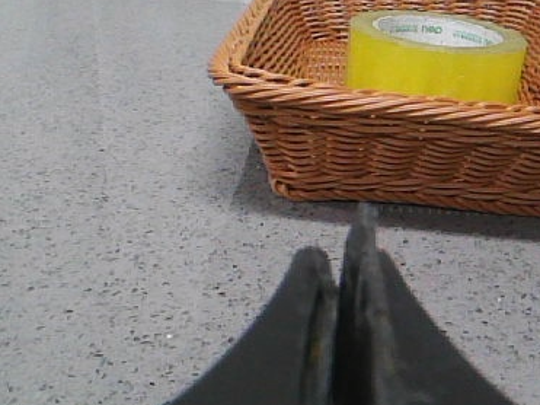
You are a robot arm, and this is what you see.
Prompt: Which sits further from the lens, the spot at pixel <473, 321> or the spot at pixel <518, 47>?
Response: The spot at pixel <518, 47>

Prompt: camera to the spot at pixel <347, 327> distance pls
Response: 0.103 m

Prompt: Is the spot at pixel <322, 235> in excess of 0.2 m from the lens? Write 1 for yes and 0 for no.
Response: 1

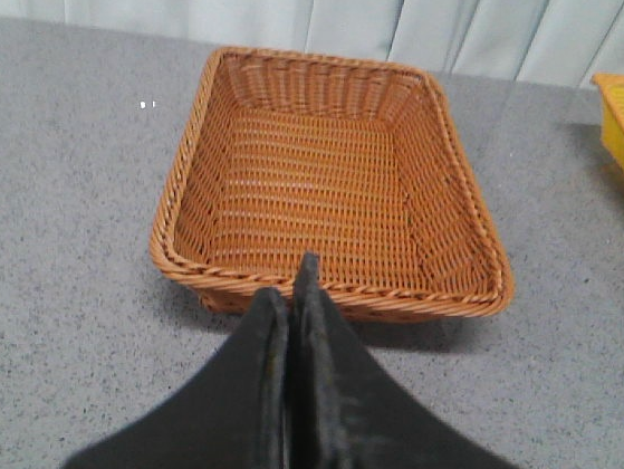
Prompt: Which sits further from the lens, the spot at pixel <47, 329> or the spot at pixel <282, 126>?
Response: The spot at pixel <282, 126>

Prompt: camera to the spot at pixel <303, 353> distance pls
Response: 0.095 m

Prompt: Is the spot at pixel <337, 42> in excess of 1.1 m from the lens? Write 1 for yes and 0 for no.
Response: 0

